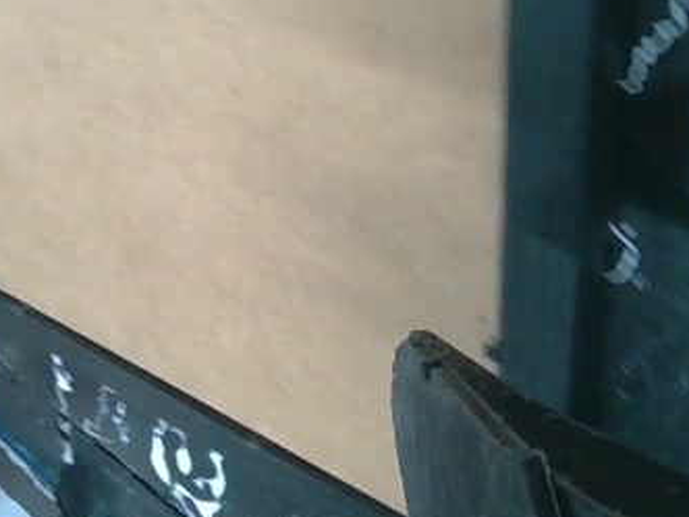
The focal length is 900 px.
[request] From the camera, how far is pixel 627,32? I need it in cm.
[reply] Maybe 16.1 centimeters.
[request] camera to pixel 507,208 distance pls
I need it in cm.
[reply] I'd estimate 18.6 centimeters.
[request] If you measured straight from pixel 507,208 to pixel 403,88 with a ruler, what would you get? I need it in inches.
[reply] It's about 1.3 inches.
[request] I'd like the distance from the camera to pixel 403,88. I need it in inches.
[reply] It's about 7.4 inches away.
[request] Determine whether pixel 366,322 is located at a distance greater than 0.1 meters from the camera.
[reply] yep
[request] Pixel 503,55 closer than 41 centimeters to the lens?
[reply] yep
